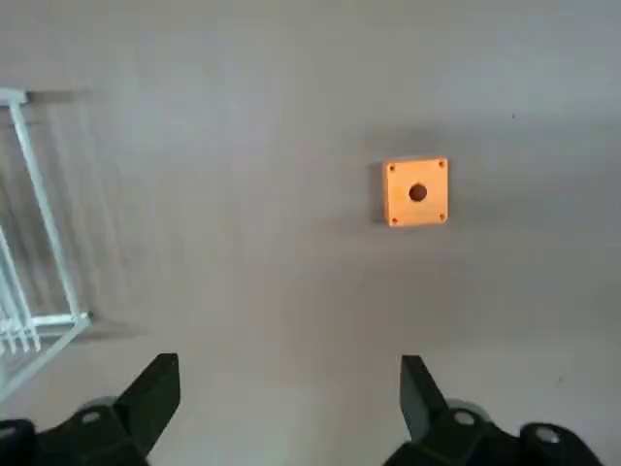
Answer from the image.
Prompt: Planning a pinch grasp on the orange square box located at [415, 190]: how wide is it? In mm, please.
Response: 76 millimetres

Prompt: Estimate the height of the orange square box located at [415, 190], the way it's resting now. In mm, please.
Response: 28 millimetres

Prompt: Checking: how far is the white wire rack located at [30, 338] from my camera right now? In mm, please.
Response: 518 millimetres

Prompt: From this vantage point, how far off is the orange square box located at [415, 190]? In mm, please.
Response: 461 millimetres

